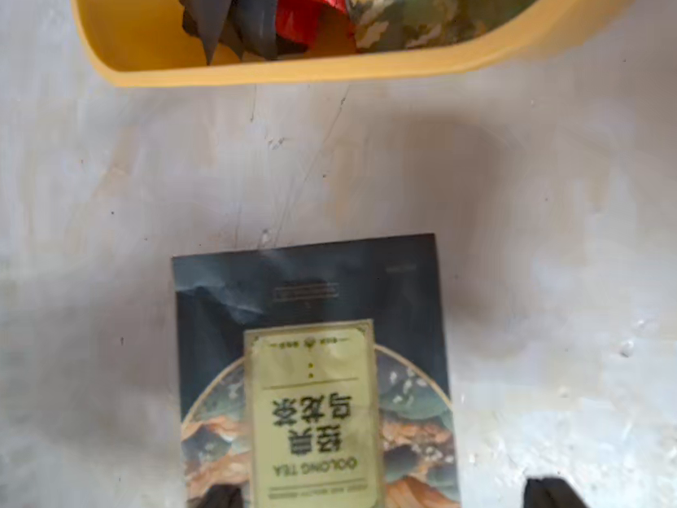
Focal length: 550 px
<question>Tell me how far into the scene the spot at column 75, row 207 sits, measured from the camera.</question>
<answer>41.8 centimeters.</answer>
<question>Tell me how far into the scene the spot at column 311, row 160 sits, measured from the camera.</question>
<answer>25.3 centimeters.</answer>
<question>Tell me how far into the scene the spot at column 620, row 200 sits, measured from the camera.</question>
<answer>16.7 centimeters.</answer>
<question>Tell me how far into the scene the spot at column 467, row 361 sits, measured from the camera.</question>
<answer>21.0 centimeters.</answer>
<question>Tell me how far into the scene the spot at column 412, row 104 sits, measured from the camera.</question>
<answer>21.4 centimeters.</answer>
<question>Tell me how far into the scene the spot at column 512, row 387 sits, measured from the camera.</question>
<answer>19.8 centimeters.</answer>
